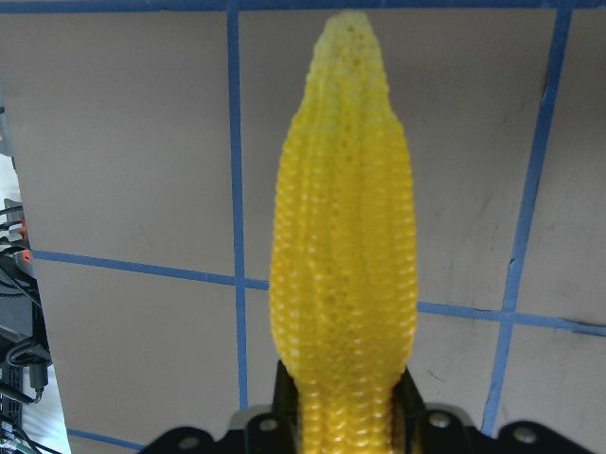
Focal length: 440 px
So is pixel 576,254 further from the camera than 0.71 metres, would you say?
No
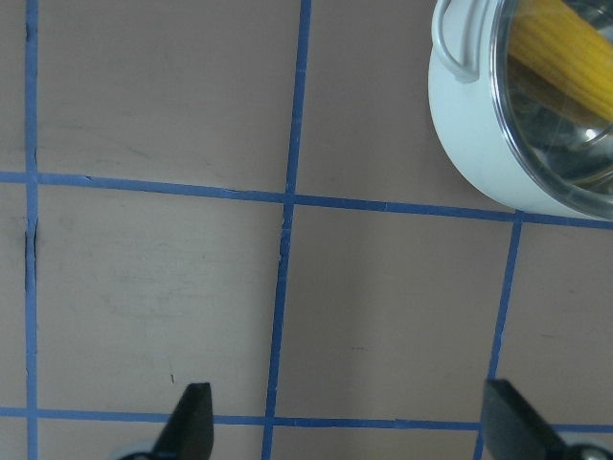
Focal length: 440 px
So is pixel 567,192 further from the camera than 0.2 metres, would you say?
Yes
